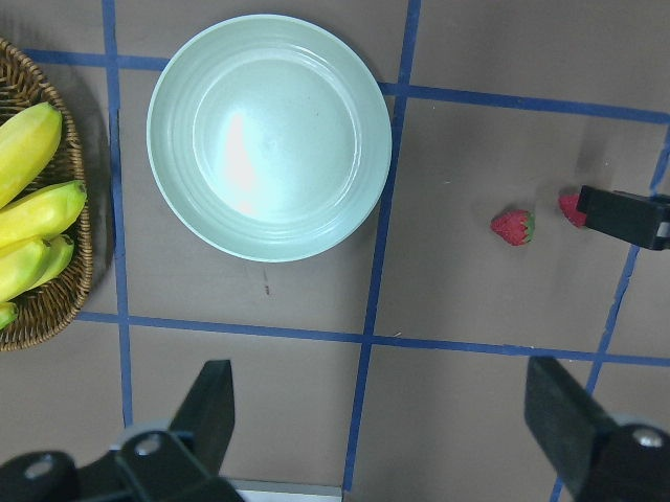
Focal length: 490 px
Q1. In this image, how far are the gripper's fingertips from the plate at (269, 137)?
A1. 11.7 in from the fingertips.

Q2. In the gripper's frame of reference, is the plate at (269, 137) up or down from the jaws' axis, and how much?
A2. It's 3.1 in up.

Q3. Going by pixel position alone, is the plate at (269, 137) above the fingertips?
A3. Yes.

